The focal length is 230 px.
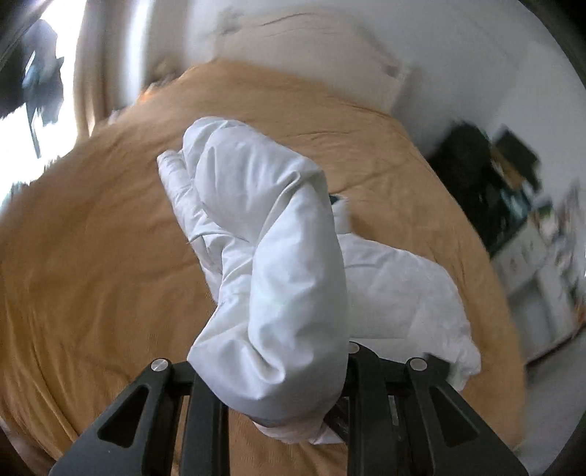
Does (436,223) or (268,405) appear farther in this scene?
(436,223)

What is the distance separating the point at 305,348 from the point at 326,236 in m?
0.04

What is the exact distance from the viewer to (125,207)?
338mm

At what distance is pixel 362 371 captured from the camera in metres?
0.07

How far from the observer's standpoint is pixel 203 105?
2.390 ft

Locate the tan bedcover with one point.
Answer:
[92, 256]

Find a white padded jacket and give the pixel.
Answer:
(264, 234)

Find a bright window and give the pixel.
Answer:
[22,147]

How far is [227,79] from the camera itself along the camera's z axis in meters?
1.10

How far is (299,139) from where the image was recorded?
27.10 inches

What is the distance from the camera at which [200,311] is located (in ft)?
0.88

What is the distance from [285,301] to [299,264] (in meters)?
0.01

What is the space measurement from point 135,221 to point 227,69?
1435mm

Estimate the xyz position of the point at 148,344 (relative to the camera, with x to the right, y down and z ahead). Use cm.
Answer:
(-17.2, 12.2, 21.7)

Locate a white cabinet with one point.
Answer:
[542,264]

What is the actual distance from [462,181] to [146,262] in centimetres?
175.8

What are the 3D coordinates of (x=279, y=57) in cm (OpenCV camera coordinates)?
(-8.0, -135.6, 125.1)

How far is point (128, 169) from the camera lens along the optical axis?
403 mm

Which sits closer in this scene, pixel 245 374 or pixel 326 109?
pixel 245 374

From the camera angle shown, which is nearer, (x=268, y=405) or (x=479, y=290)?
(x=268, y=405)

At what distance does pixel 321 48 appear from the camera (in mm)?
1177
